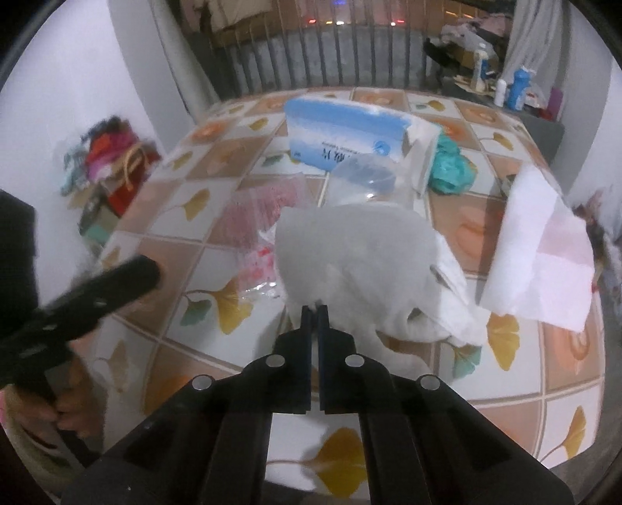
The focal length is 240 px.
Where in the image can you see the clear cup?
[363, 175]

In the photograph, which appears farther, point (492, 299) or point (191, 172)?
point (191, 172)

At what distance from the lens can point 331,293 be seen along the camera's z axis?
0.463ft

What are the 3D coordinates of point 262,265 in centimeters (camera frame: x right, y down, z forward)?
(-4.5, 0.8, 19.0)

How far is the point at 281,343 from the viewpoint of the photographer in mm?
92

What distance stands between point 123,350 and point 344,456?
0.20 m

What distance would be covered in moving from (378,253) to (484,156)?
24.9 centimetres

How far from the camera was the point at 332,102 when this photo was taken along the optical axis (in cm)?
19.5

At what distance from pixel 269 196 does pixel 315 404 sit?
195 mm

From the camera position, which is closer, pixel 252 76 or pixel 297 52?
pixel 297 52

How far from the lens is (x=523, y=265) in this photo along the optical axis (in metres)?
0.13

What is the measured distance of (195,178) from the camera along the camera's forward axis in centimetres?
28.5

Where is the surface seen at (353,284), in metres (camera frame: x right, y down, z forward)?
(0.020, 0.017, 0.139)

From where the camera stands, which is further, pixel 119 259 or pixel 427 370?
pixel 119 259

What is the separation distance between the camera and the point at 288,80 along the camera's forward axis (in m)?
1.81

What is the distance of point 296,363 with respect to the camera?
0.262 feet

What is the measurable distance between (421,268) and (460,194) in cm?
13.2

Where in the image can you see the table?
(517,392)

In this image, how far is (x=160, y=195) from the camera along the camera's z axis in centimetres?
27.7
